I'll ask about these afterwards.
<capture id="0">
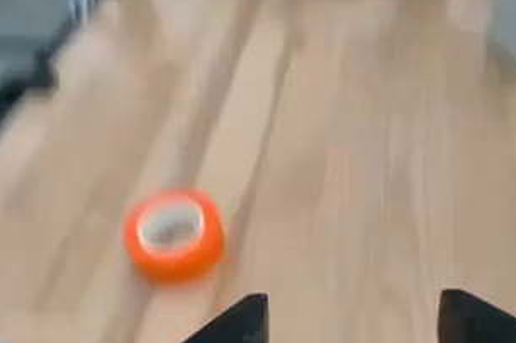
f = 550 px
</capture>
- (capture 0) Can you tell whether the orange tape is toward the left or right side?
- left
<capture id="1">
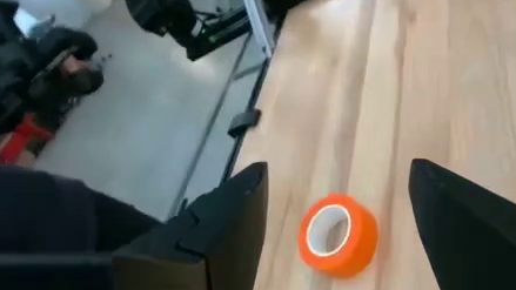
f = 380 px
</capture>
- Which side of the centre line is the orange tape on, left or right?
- right
